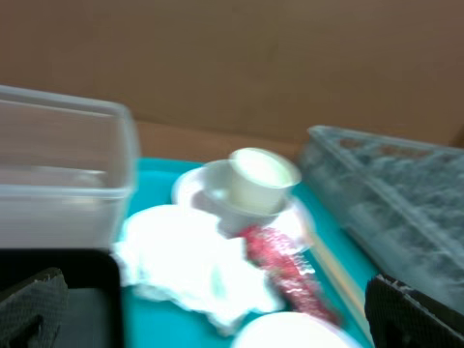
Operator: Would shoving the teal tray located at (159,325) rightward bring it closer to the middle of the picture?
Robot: Yes.
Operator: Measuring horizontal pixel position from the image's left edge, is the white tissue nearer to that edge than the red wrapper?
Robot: Yes.
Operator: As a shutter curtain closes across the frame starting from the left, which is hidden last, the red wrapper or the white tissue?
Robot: The red wrapper.
